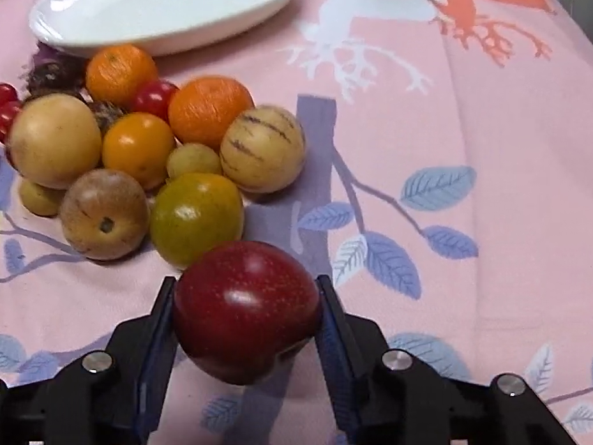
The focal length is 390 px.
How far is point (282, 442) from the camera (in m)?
0.12
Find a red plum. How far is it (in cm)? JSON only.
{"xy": [248, 311], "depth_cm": 9.0}
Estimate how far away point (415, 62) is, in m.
0.25
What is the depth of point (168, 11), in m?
0.32
